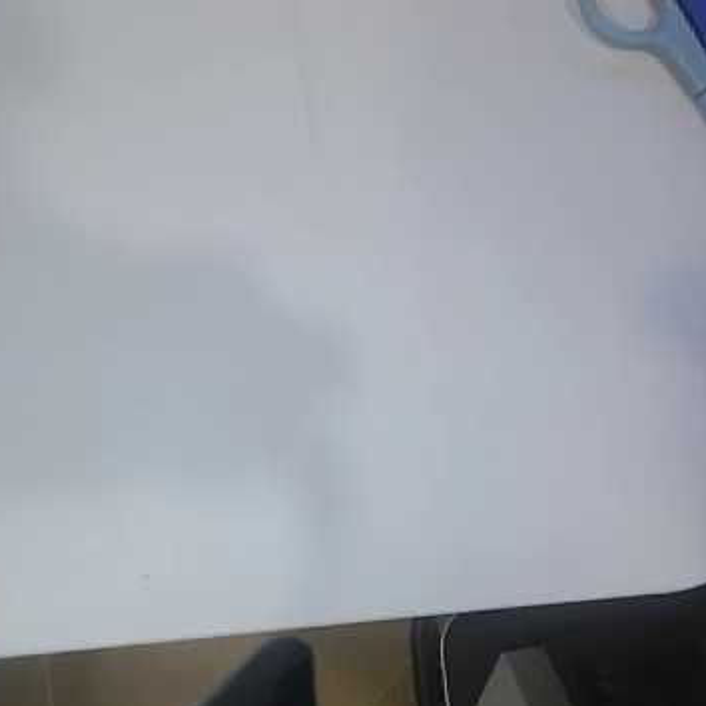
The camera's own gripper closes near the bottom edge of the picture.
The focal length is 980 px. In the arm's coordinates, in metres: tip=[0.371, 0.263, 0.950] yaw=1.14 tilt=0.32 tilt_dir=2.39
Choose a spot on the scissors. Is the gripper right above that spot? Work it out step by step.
Scissors: pixel (691, 38)
Spot straight below the gripper: (433, 511)
Error right in the picture ≈ 0.076 m
Error up in the picture ≈ 0.143 m
Picture right, in the arm's axes = (cos(yaw), sin(yaw)) = (cos(1.14), sin(1.14)) = (0.418, 0.909)
Picture up, in the arm's axes = (-sin(yaw), cos(yaw)) = (-0.909, 0.418)
Move = error right × picture right + error up × picture up = 0.076 × (0.418, 0.909) + 0.143 × (-0.909, 0.418) = (-0.098, 0.129) m
New position = tip + move = (0.371, 0.263) + (-0.098, 0.129) = (0.273, 0.392) m
Distance to move = √((-0.098)² + 0.129²) = 0.162 m
Lined up (within 0.02 m)? 0.162 ≥ 0.02, so no
